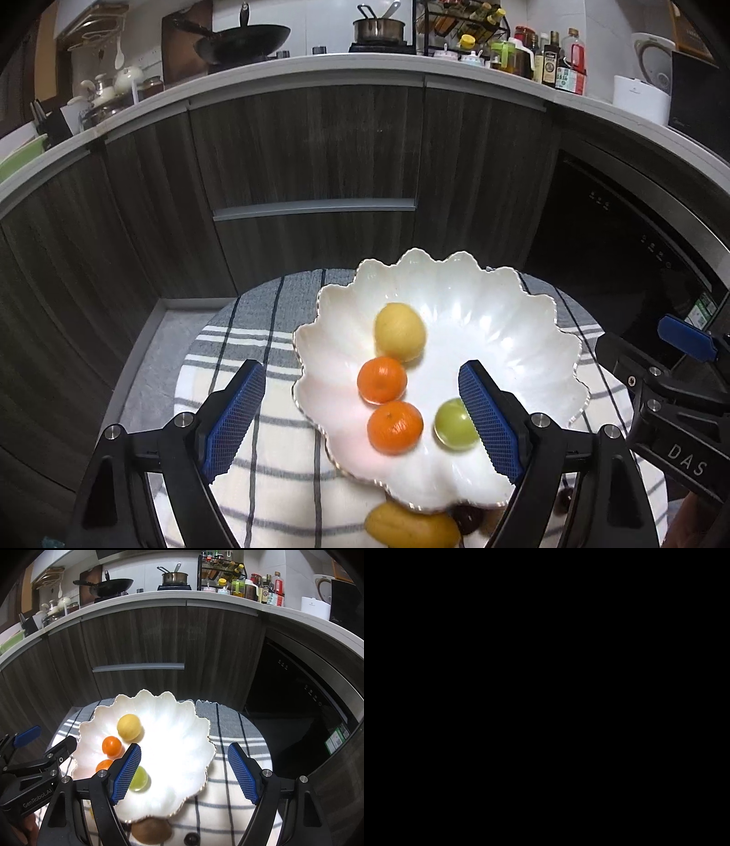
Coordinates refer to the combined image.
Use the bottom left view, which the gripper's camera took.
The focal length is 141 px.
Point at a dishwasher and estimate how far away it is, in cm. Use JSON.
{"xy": [296, 691], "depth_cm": 37.6}
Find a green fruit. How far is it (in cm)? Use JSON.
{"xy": [141, 779], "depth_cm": 20.0}
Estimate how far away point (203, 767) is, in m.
0.211
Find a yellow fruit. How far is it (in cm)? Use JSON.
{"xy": [129, 727], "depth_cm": 27.8}
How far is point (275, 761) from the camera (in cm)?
48.2
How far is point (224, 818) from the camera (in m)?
0.182
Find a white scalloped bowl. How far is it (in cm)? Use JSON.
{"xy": [178, 732], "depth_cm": 30.9}
